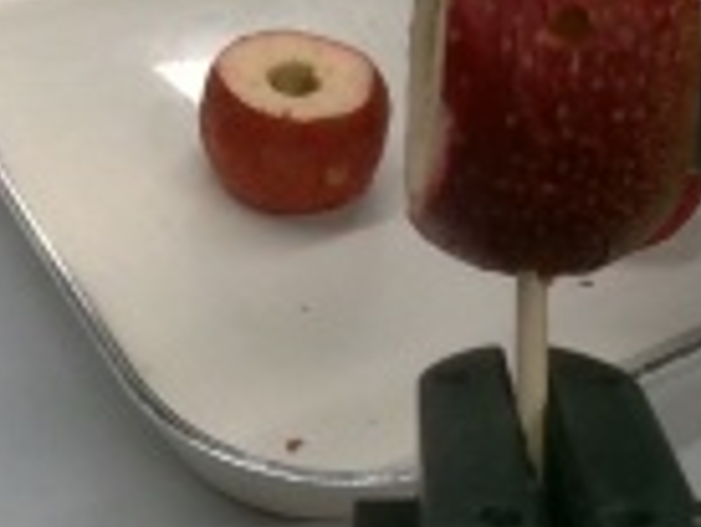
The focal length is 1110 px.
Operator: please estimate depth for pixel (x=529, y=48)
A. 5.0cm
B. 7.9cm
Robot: B
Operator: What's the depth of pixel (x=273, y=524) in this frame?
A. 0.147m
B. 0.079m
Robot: A
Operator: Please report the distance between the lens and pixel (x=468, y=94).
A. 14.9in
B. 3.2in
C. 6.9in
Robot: B
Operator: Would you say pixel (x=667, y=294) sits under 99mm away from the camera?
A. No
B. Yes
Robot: A
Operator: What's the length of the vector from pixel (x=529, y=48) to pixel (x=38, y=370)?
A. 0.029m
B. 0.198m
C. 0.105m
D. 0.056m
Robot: C
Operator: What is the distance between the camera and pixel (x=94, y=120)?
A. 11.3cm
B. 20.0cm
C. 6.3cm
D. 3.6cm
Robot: B
